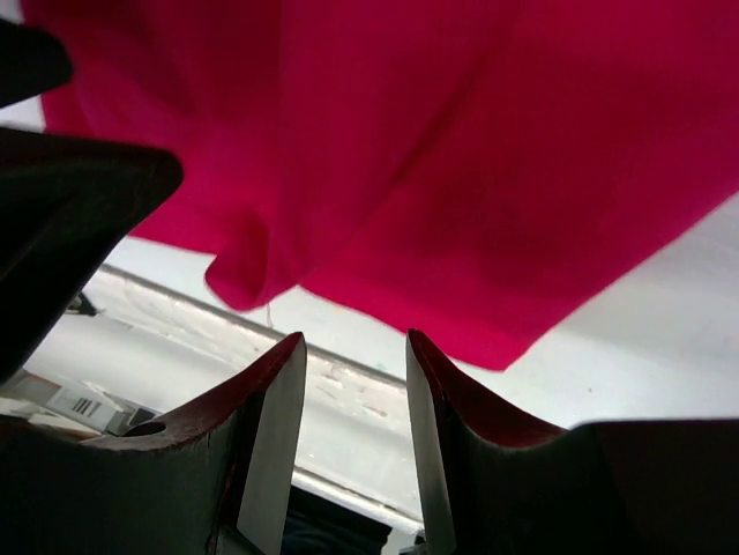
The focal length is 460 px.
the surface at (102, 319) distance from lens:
40.1 cm
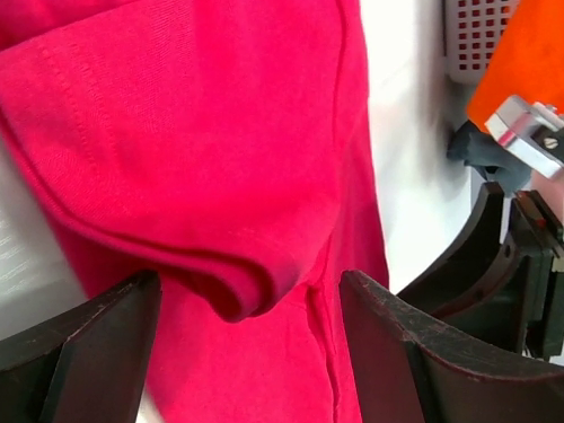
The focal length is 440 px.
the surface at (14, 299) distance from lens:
12.1 cm
